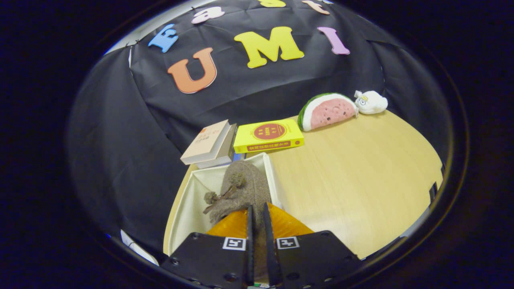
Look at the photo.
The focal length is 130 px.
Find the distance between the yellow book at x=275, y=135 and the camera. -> 50.4 cm or so.
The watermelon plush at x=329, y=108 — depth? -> Approximately 47.5 cm.
